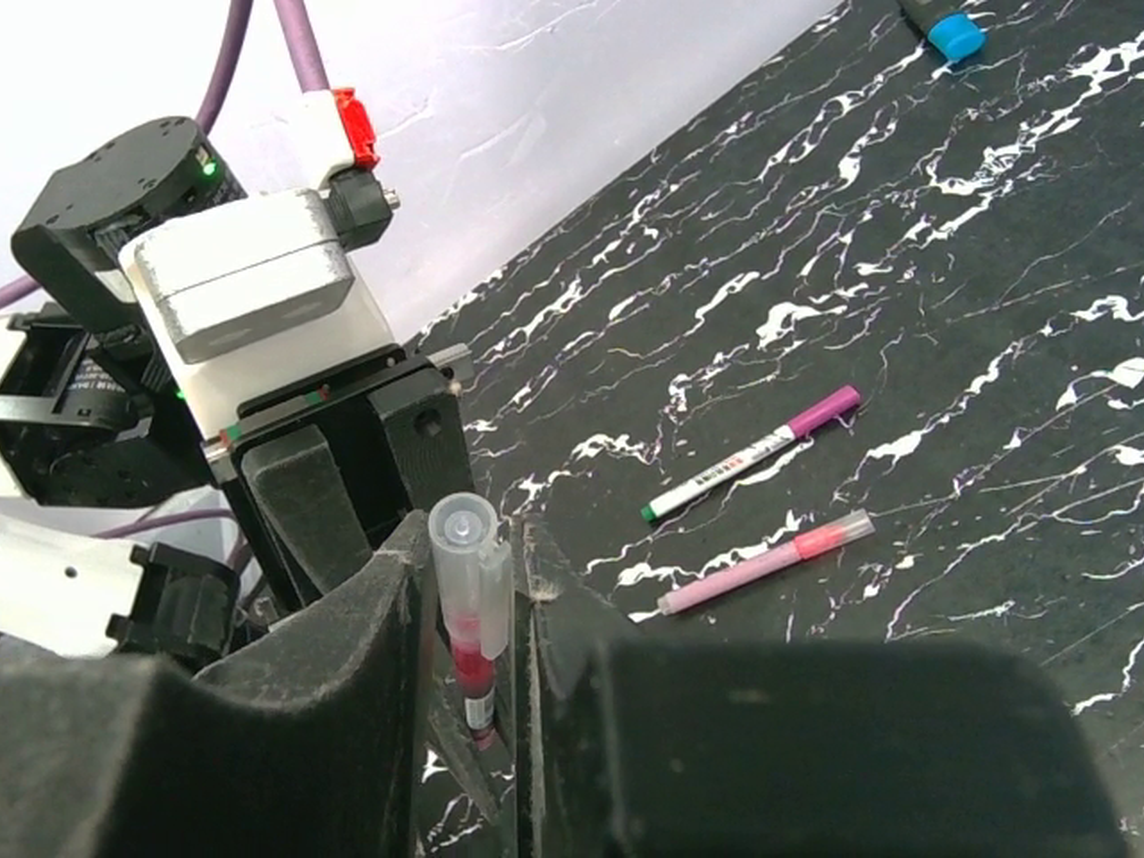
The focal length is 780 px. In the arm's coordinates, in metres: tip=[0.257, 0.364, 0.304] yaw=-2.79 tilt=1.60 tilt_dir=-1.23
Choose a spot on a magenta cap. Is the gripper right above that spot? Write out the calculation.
Magenta cap: at (842, 401)
Going straight down, the gripper lands at: (826, 854)
Error right in the image ≈ 0.074 m
Error up in the image ≈ 0.221 m
Image right, in the arm's axes = (cos(yaw), sin(yaw)) = (cos(-2.79), sin(-2.79)) = (-0.939, -0.344)
Image up, in the arm's axes = (-sin(yaw), cos(yaw)) = (0.344, -0.939)
Move = error right × image right + error up × image up = 0.074 × (-0.939, -0.344) + 0.221 × (0.344, -0.939) = (0.007, -0.233) m
New position = tip + move = (0.257, 0.364) + (0.007, -0.233) = (0.264, 0.131) m
Length of the move = √(0.007² + (-0.233)²) = 0.233 m
Lined up (within 0.02 m)? 0.233 ≥ 0.02, so no
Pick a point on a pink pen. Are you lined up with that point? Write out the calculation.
Pink pen: at (826, 537)
Going straight down, the gripper lands at: (826, 854)
Error right in the image ≈ 0.042 m
Error up in the image ≈ 0.141 m
Image right, in the arm's axes = (cos(yaw), sin(yaw)) = (cos(-2.79), sin(-2.79)) = (-0.939, -0.344)
Image up, in the arm's axes = (-sin(yaw), cos(yaw)) = (0.344, -0.939)
Move = error right × image right + error up × image up = 0.042 × (-0.939, -0.344) + 0.141 × (0.344, -0.939) = (0.009, -0.147) m
New position = tip + move = (0.257, 0.364) + (0.009, -0.147) = (0.266, 0.217) m
Length of the move = √(0.009² + (-0.147)²) = 0.147 m
Lined up (within 0.02 m)? 0.147 ≥ 0.02, so no
